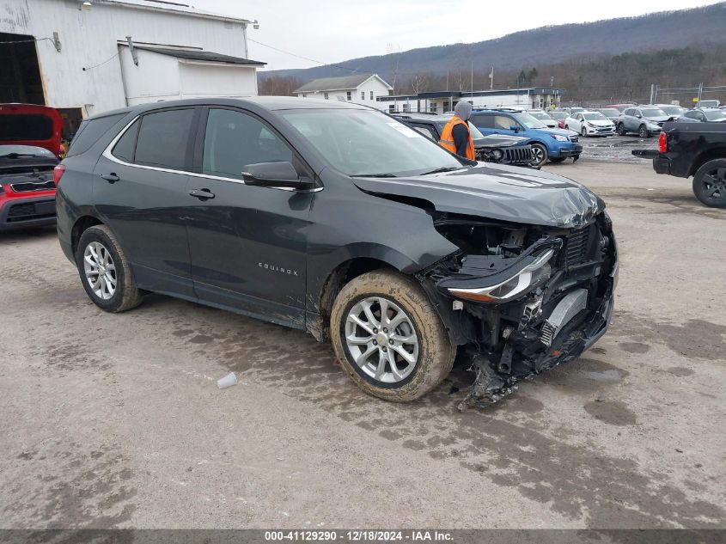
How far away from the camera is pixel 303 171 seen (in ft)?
12.1

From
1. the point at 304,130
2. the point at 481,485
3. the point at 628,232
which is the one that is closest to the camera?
the point at 481,485

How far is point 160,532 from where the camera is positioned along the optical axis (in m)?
2.49

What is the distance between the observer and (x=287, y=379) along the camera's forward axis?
12.8 ft

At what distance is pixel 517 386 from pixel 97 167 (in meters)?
3.96

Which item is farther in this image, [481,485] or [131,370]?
[131,370]

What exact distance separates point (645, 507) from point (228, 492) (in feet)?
6.33

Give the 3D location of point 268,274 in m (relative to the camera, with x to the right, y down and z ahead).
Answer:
(-0.65, 0.02, 3.90)

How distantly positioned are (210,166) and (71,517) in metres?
2.50

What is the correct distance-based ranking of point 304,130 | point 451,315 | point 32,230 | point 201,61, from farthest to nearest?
point 201,61, point 32,230, point 304,130, point 451,315

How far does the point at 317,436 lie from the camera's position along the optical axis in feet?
10.5

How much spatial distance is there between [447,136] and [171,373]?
18.8ft

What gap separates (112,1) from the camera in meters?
23.1

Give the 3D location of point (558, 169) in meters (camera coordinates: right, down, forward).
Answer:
(5.95, -3.12, 17.33)

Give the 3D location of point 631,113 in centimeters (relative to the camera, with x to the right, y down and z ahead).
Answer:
(1485, -873, 3139)

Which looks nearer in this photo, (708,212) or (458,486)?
(458,486)

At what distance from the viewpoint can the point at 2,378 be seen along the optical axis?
158 inches

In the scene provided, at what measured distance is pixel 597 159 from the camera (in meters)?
20.6

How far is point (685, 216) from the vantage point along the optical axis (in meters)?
9.31

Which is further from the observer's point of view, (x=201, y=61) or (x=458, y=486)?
(x=201, y=61)

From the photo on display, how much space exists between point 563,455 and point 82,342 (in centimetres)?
375

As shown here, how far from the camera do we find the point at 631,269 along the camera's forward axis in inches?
252

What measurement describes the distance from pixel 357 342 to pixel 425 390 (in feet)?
1.69
